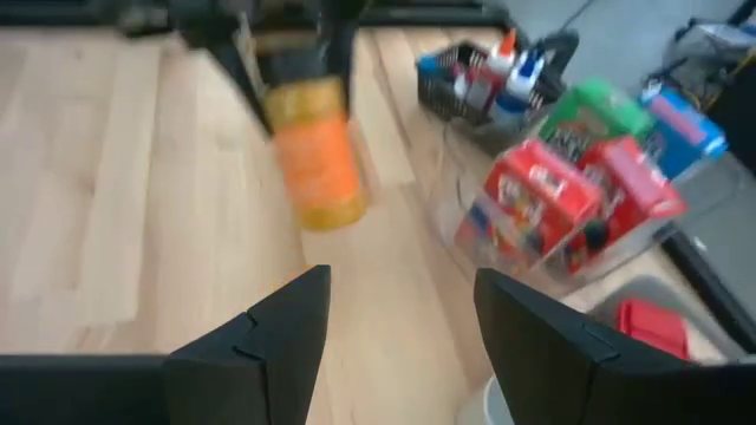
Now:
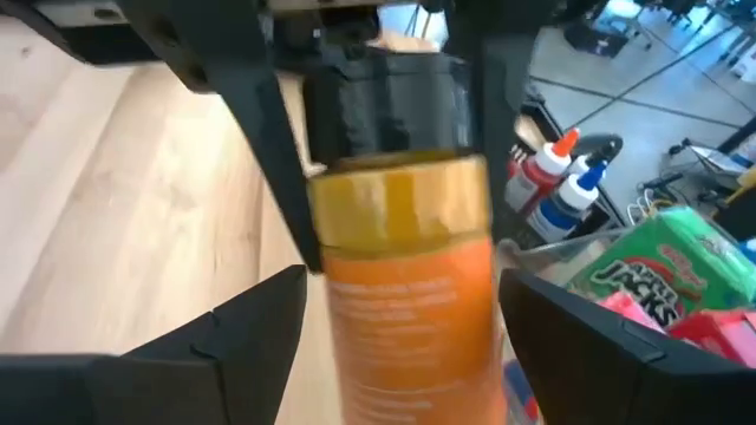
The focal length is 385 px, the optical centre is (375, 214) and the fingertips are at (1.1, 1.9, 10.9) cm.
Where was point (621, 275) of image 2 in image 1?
[557, 137]
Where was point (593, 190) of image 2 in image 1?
[531, 77]
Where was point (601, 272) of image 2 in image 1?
[546, 137]
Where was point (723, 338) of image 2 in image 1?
[603, 156]
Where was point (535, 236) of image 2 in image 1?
[496, 122]
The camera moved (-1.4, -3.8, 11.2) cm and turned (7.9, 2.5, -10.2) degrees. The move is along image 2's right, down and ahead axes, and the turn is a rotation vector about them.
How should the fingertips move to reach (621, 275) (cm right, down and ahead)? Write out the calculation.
In image 1: (557, 137)
Lens distortion: small
Corrected for the turn = (557, 137) rotated by (-7.9, -2.5, 10.2) degrees = (541, 222)
Shift in x = 541 - 621 = -80 px
Pixels from centre = 541 - 375 = 166 px
Depth = (focal length × move right - pixels from centre × move ahead) / shift = (385 × (-1.4) - 166 × 11.2) / (-80) = (-539 - 1859.2) / (-80) = -2398.2 / (-80) = 30.0 cm
Right of the camera ≈ 19.4 cm
Down from the camera ≈ 4.8 cm
Offset = (right, down, depth) - fingertips = (19.4, 4.8, 30.0) - (1.1, 1.9, 10.9) = (18.3, 2.9, 19.1) cm
Would closing now pinch that exact spot? no
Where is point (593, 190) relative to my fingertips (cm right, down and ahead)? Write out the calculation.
In image 1: (531, 77)
Lens distortion: small
Corrected for the turn = (531, 77) rotated by (-7.9, -2.5, 10.2) degrees = (523, 162)
Shift in x = 523 - 593 = -70 px
Pixels from centre = 523 - 375 = 148 px
Depth = (focal length × move right - pixels from centre × move ahead) / shift = (385 × (-1.4) - 148 × 11.2) / (-70) = (-539 - 1657.6) / (-70) = -2196.6 / (-70) = 31.4 cm
Right of the camera ≈ 18.0 cm
Down from the camera ≈ -2.0 cm
Offset = (right, down, depth) - fingertips = (18.0, -2.0, 31.4) - (1.1, 1.9, 10.9) = (16.9, -3.9, 20.5) cm
Would closing now pinch that exact spot? no
